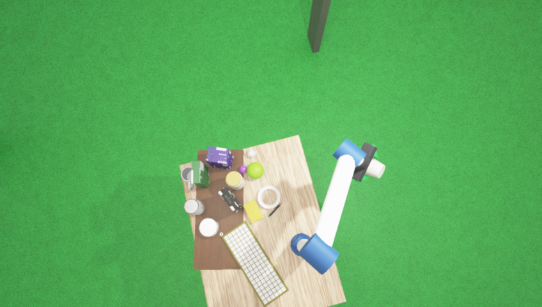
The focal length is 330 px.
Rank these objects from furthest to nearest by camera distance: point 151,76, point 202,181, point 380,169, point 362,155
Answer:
point 151,76
point 202,181
point 380,169
point 362,155

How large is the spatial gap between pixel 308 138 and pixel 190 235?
1.099m

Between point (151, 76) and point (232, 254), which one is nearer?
point (232, 254)

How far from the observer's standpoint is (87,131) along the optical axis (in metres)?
2.531

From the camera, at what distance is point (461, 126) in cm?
248.0

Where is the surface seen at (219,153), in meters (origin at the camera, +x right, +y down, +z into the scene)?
(-0.223, 0.001, 1.452)

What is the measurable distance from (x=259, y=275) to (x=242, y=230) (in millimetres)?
211

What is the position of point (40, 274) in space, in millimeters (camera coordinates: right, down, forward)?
(-1594, 833, 2314)

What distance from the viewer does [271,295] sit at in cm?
145.9

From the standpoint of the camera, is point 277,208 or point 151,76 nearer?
point 277,208

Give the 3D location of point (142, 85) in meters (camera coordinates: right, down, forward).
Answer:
(-1.002, -0.530, 2.603)

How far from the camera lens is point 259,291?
1.464m

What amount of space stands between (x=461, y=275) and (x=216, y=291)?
172.4cm

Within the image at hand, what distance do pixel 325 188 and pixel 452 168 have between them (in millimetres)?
935

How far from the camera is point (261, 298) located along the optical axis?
57.37 inches

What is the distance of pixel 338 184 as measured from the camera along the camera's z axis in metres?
1.011

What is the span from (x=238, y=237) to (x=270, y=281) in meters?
0.239

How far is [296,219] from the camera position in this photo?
60.77 inches

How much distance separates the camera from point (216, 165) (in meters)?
1.538

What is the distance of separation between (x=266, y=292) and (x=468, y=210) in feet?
5.499

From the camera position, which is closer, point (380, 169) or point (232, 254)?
point (380, 169)

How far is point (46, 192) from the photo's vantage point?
243.6cm

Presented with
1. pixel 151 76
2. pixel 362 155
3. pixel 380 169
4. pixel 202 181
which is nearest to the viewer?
pixel 362 155
